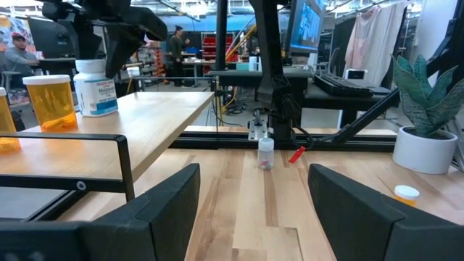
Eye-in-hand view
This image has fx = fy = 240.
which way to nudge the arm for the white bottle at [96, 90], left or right left
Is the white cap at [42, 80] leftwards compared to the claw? yes
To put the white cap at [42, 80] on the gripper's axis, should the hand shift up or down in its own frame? up
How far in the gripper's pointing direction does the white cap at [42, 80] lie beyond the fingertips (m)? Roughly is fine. 0.18 meters
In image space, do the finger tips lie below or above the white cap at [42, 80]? below
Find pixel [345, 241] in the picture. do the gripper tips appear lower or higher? higher
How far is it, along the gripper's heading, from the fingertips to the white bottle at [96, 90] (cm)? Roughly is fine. 26 centimeters
